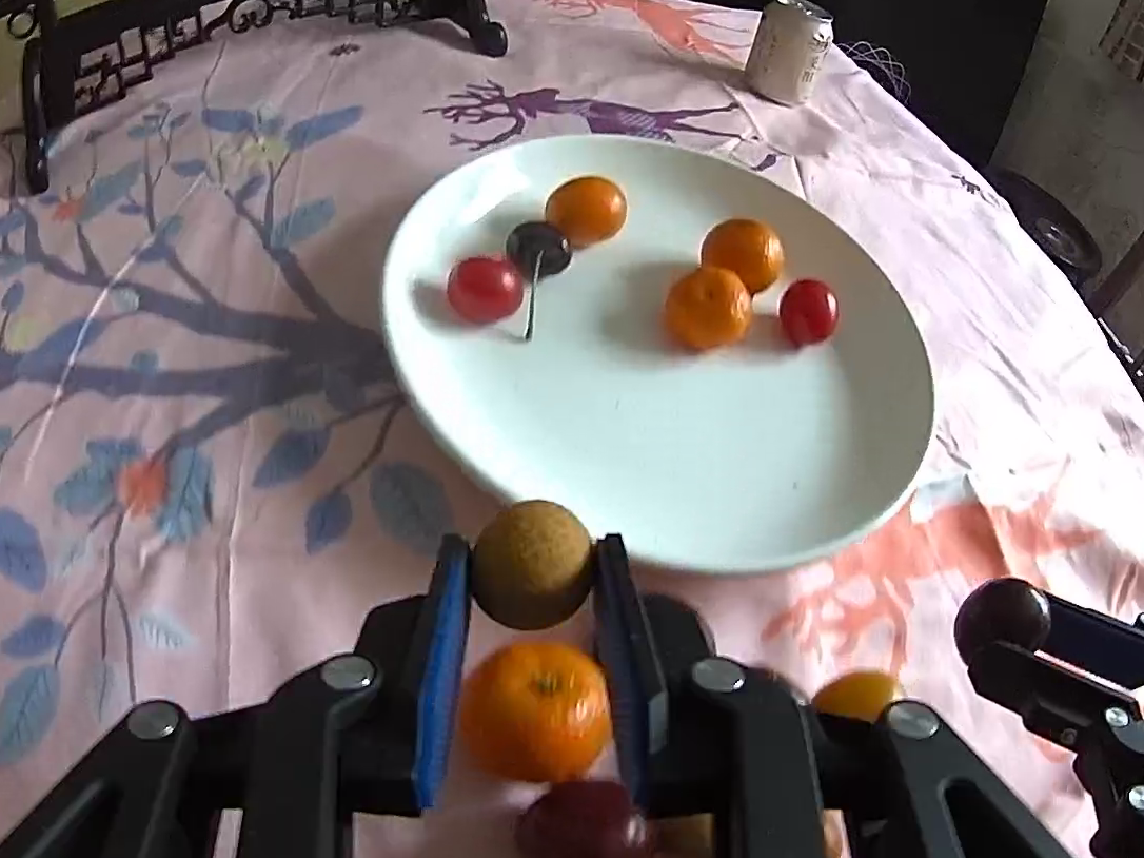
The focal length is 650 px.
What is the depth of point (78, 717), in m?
0.16
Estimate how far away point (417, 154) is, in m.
0.36
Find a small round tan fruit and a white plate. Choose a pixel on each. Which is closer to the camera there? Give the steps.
Small round tan fruit: at (532, 574), depth ≈ 11.7 cm
White plate: at (741, 499), depth ≈ 24.4 cm
Compare the depths: 11.7 < 24.4
Answer: small round tan fruit
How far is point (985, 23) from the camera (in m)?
1.11
